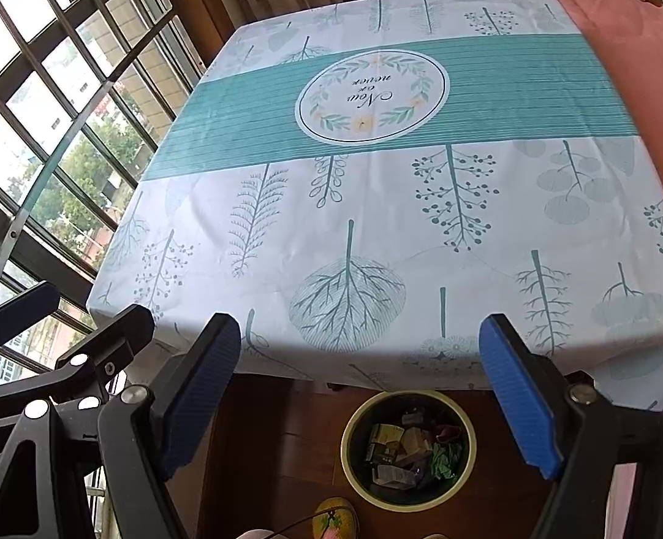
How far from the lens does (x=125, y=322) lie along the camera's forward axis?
0.142 meters

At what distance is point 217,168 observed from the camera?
463 mm

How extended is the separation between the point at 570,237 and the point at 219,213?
36.9 cm

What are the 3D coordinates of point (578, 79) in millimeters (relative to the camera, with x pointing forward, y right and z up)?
(355, 312, 230)

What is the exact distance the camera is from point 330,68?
50.2cm

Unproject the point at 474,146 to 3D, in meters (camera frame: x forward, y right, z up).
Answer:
(0.357, 0.149, 0.125)

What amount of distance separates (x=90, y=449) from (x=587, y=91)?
527 millimetres

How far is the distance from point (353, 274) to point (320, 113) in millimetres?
240

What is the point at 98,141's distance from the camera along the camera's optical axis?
0.669 m

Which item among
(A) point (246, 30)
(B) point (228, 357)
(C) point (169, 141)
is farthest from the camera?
(A) point (246, 30)

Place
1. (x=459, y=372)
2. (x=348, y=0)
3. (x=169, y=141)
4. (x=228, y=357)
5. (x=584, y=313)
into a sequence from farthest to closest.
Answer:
(x=348, y=0) > (x=169, y=141) > (x=459, y=372) > (x=584, y=313) > (x=228, y=357)

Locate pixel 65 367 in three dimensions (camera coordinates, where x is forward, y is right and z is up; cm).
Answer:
(10.7, -9.5, -3.9)

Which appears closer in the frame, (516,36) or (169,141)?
(516,36)

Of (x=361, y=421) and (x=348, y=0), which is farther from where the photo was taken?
(x=348, y=0)

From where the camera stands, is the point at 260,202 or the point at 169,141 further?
the point at 169,141

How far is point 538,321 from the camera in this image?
26.1cm

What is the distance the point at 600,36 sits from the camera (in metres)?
0.556

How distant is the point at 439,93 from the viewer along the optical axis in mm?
409

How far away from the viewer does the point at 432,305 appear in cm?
29.7

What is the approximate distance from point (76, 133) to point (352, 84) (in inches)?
22.53

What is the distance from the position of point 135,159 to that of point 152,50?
298 mm

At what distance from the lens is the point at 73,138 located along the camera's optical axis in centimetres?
60.0
